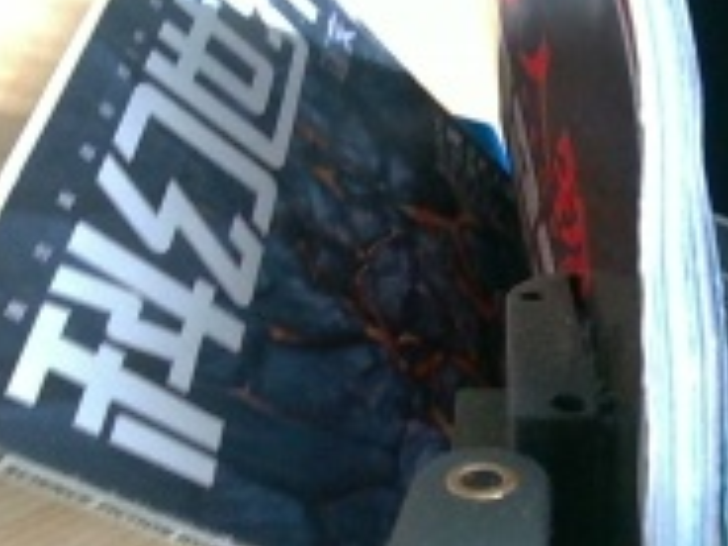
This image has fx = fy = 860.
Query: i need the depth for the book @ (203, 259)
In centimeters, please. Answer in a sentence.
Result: The camera sees the book @ (203, 259) at a depth of 19.2 cm.
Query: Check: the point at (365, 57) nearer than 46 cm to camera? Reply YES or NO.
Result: YES.
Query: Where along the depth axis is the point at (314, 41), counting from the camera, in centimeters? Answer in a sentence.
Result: Relative to the camera, the point at (314, 41) sits at a depth of 26.5 cm.
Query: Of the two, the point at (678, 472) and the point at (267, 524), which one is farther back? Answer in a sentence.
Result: When the point at (678, 472) and the point at (267, 524) are compared by camera distance, the farther is the point at (267, 524).
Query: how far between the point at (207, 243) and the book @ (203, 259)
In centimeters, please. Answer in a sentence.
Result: Measured in 3D, the distance from the point at (207, 243) to the book @ (203, 259) is 0.4 cm.
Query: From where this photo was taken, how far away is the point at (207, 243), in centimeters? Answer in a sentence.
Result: Along the camera's viewing axis, the point at (207, 243) is 19.5 cm out.
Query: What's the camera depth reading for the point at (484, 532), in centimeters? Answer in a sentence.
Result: In this image, the depth of the point at (484, 532) is roughly 6.6 cm.
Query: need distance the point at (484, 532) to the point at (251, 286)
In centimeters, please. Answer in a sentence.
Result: The 3D distance between the point at (484, 532) and the point at (251, 286) comes to 13.8 cm.
